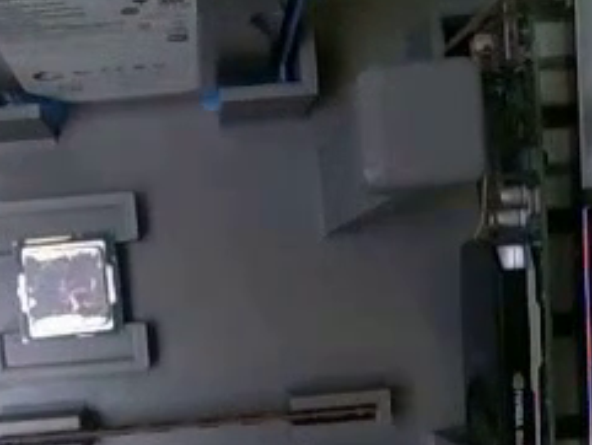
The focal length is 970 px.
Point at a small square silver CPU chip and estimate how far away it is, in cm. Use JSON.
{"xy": [65, 274], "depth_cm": 34.6}
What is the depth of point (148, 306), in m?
0.357
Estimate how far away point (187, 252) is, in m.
0.357
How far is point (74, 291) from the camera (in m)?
0.346
